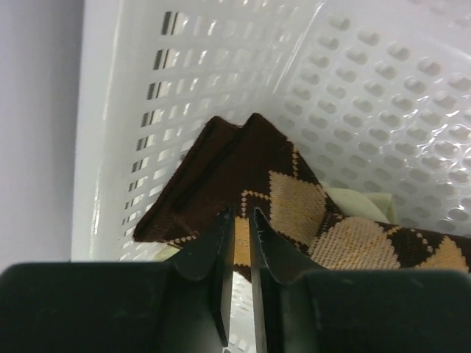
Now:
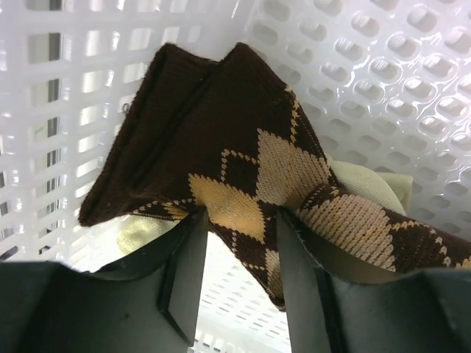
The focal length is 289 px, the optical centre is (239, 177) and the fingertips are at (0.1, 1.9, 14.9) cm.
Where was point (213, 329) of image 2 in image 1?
[247, 336]
